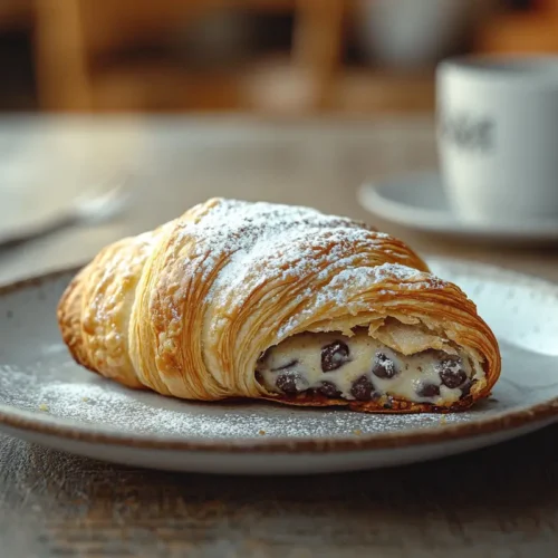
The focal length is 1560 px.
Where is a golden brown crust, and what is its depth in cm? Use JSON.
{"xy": [252, 299], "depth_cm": 46.3}
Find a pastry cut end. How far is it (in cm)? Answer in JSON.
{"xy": [374, 369], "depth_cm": 46.3}
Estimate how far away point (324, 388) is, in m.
0.462
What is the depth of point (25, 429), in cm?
40.4
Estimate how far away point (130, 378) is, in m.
0.481
